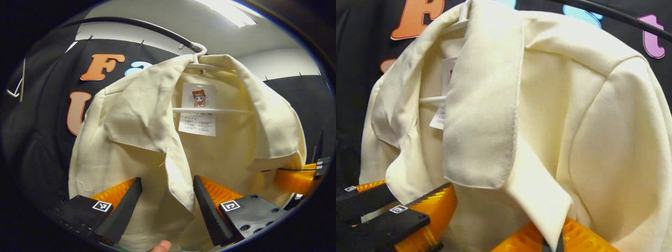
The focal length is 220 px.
What distance is the black rail at [575, 0] from the camera at? Use a full sentence.

The black rail at [575, 0] is at a depth of 26.6 centimeters.

which is deeper point [564, 236] or point [423, 15]
Use a full sentence.

Measured from the camera, the farther of point [564, 236] and point [423, 15] is point [423, 15].

what is distance of point [579, 158] to the camera
Use a full sentence.

Point [579, 158] lies at roughly 15.6 centimeters from the camera.

What's the z-distance of point [551, 164] from the camera? Use a full sentence.

In camera coordinates, point [551, 164] has a depth of 17.2 centimeters.

Report the depth value at point [419, 120]. Use a full sentence.

The distance from the camera to point [419, 120] is 26.5 centimeters.

is point [394, 74] nearer to camera compared to point [586, 77]

no

Say how far the black rail at [575, 0] is from point [551, 164]. Use a full sentence.

A straight line from the black rail at [575, 0] to point [551, 164] would be 28.0 centimeters long.

